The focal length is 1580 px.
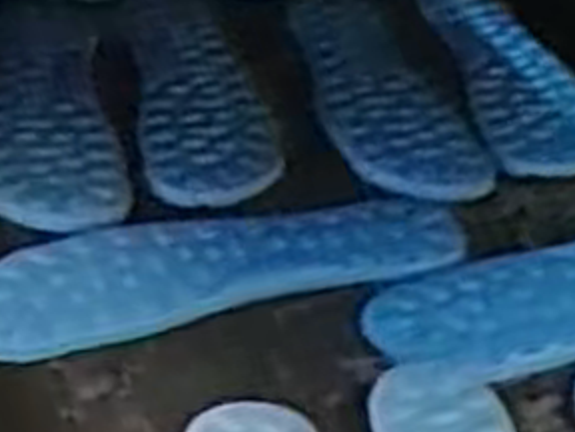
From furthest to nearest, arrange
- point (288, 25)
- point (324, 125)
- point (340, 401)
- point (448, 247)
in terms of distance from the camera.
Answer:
1. point (288, 25)
2. point (324, 125)
3. point (448, 247)
4. point (340, 401)

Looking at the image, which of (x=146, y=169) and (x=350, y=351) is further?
(x=146, y=169)

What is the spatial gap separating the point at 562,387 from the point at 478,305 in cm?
6.4

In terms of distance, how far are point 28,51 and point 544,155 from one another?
0.32 m

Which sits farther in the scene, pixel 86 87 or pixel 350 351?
pixel 86 87

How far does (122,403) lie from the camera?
73.5 centimetres

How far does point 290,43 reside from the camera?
40.02 inches

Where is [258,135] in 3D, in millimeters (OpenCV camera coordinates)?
(-17, -47, 915)

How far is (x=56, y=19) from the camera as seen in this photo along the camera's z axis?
1.02 metres

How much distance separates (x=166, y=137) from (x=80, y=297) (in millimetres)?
156

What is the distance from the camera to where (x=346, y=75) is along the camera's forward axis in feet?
3.23

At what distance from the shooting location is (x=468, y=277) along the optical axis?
2.677ft

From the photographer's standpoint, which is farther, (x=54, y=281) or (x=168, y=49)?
(x=168, y=49)

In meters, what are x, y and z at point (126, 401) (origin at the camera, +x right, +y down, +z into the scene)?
(-0.074, 0.085, 0.738)

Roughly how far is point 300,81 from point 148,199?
0.15 m

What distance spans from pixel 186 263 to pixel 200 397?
9.0 cm

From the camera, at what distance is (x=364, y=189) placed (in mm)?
874

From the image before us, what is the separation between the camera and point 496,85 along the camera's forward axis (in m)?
0.98

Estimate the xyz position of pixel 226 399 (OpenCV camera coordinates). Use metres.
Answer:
(-0.027, 0.082, 0.720)

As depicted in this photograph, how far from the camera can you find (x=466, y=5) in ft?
3.58

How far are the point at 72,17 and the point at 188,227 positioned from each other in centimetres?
24.8

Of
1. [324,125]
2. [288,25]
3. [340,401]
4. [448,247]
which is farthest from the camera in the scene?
[288,25]

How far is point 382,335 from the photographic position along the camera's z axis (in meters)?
0.78
